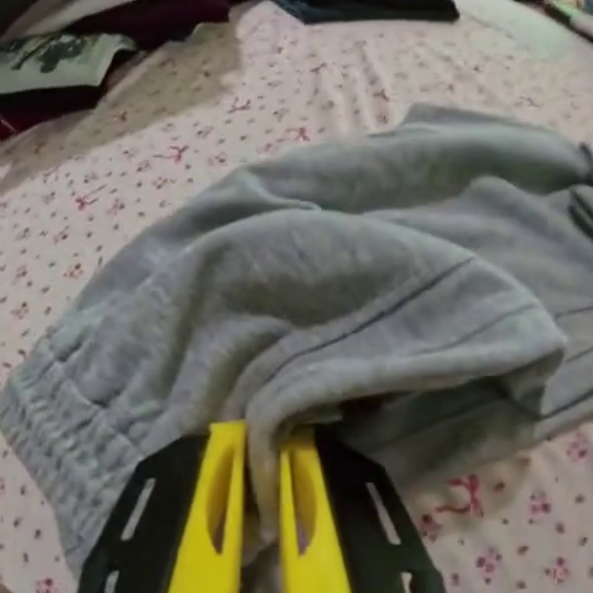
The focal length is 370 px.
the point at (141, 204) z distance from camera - 36cm
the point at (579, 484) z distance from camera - 21cm
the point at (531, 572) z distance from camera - 18cm
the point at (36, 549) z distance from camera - 19cm
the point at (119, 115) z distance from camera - 47cm
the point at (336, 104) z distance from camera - 44cm
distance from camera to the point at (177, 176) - 38cm
